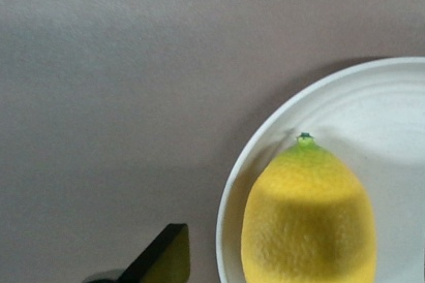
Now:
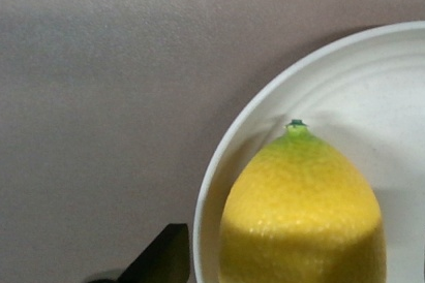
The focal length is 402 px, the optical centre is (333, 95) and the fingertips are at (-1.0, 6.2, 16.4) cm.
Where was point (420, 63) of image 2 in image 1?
[404, 88]
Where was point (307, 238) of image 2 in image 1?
[316, 227]
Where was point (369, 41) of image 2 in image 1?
[365, 72]
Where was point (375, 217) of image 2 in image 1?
[368, 212]
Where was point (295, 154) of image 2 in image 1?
[305, 160]
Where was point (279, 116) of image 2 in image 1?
[289, 129]
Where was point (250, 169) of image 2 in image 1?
[269, 172]
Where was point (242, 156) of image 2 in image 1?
[259, 161]
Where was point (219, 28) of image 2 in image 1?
[240, 55]
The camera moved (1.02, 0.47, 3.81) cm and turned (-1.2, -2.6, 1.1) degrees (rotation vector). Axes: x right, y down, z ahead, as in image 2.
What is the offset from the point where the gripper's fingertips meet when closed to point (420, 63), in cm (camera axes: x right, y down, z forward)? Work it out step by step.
Same point in image 1: (404, 88)
Lens distortion: small
Corrected for the turn = (404, 88) rotated by (1.2, 2.6, -1.1) degrees = (423, 78)
Shift in y = 78 - 63 = 15 px
Pixels from centre = 78 - 95 = -17 px
Depth = (focal length · move down - pixels from centre · move ahead) / shift = (402 · 0.47 - (-17) · 3.81) / 15 = (188.94 - (-64.77)) / 15 = 253.71 / 15 = 16.9 cm
Right of the camera = (x - centre x) · depth / focal length = (420 - 333) · 16.9 / 402 = 3.7 cm
Down from the camera = (y - centre y) · depth / focal length = (63 - 95) · 16.9 / 402 = -1.3 cm
Offset = (right, down, depth) - fingertips = (3.7, -1.3, 16.9) - (-1.0, 6.2, 16.4) = (4.7, -7.5, 0.5) cm
Would closing now pinch that exact spot? no
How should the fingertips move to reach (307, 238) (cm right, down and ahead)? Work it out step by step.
Same point in image 1: (316, 227)
Lens distortion: small
Corrected for the turn = (316, 227) rotated by (1.2, 2.6, -1.1) degrees = (337, 218)
Shift in x = 337 - 307 = 30 px
Pixels from centre = 337 - 333 = 4 px
Depth = (focal length · move right - pixels from centre · move ahead) / shift = (402 · 1.02 - 4 · 3.81) / 30 = (410.04 - 15.24) / 30 = 394.8 / 30 = 13.2 cm
Right of the camera = (x - centre x) · depth / focal length = (307 - 333) · 13.2 / 402 = -0.9 cm
Down from the camera = (y - centre y) · depth / focal length = (238 - 95) · 13.2 / 402 = 4.7 cm
Offset = (right, down, depth) - fingertips = (-0.9, 4.7, 13.2) - (-1.0, 6.2, 16.4) = (0.1, -1.5, -3.2) cm
Would closing now pinch that exact spot? maybe
